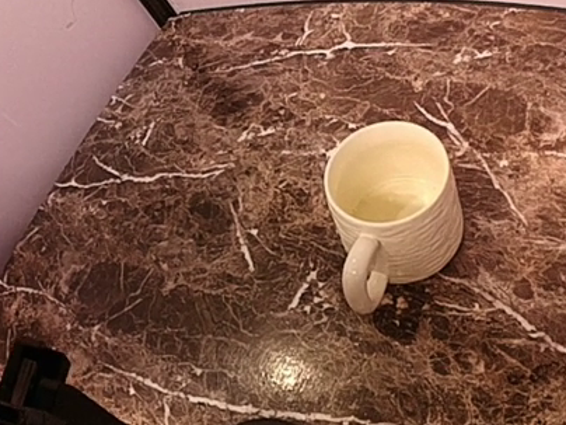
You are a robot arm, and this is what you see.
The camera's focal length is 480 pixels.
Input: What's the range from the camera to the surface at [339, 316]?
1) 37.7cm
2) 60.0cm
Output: 1)
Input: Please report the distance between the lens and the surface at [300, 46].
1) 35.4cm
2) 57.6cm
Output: 2)
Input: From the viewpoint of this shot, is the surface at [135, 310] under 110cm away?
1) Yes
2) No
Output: 1)
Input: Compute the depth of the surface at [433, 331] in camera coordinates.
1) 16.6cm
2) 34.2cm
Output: 2)
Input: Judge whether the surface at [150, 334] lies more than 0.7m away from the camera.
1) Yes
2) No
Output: 2)
